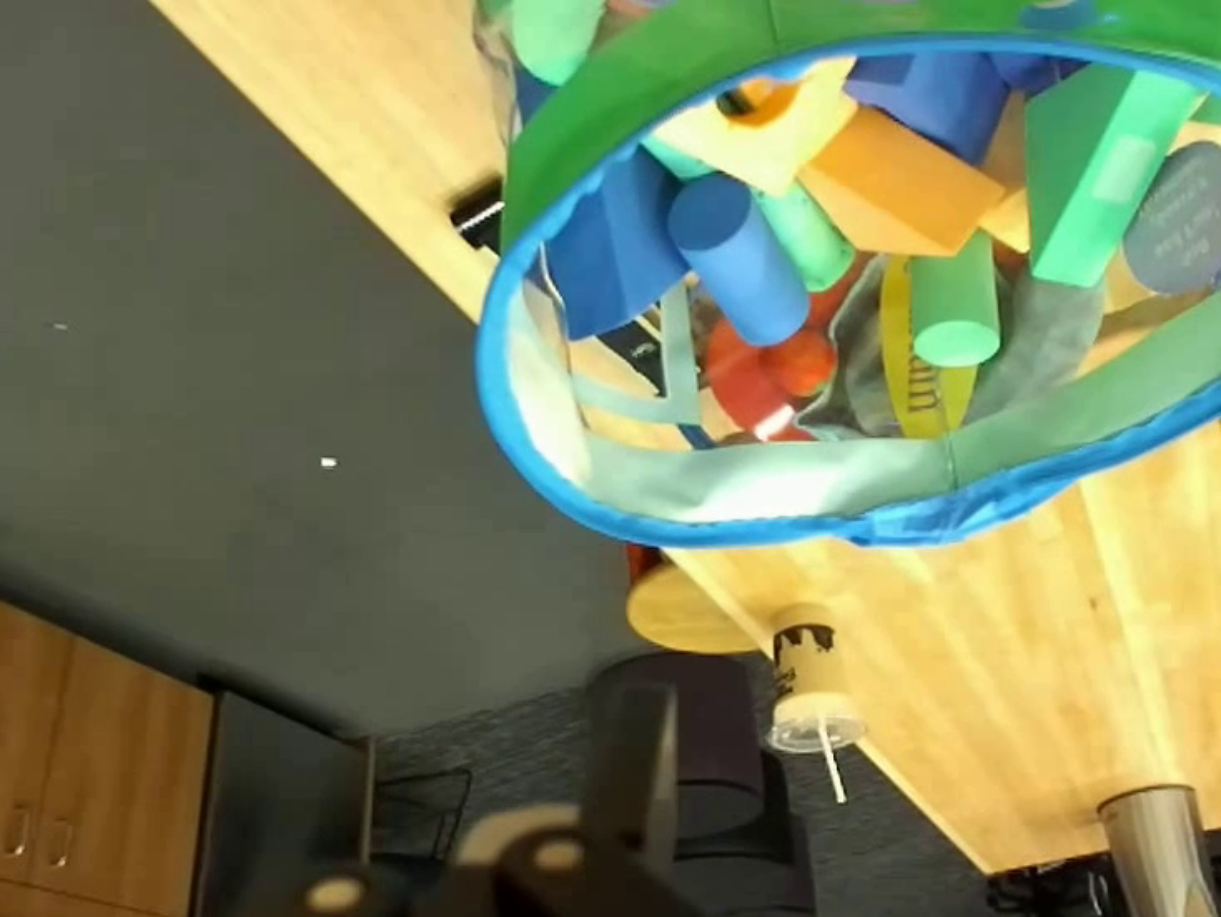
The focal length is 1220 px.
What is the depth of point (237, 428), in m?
2.512
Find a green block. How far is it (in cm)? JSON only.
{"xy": [1107, 118], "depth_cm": 48.0}
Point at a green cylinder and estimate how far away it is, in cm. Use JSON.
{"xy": [952, 280], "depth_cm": 54.8}
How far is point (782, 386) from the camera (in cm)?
60.2
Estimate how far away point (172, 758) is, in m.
3.216
